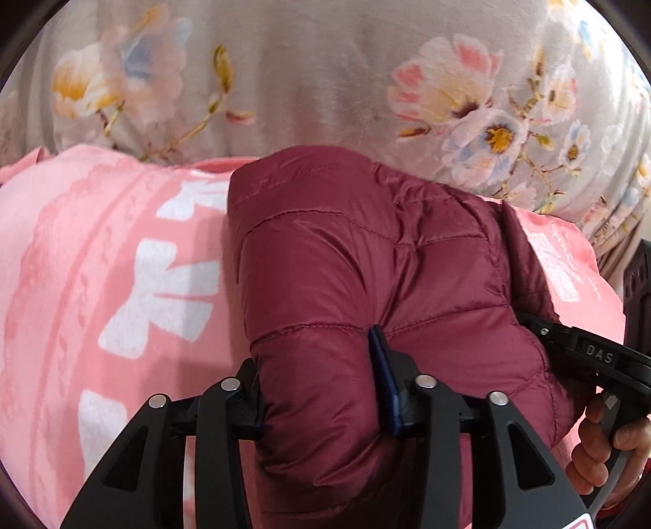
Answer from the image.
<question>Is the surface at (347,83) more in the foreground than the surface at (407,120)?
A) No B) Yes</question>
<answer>B</answer>
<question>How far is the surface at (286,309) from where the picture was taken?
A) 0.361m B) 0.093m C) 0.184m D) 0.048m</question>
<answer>B</answer>
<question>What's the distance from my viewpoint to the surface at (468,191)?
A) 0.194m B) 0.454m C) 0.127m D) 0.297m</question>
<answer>B</answer>
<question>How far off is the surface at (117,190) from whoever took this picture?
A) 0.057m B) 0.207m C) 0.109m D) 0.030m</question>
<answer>B</answer>
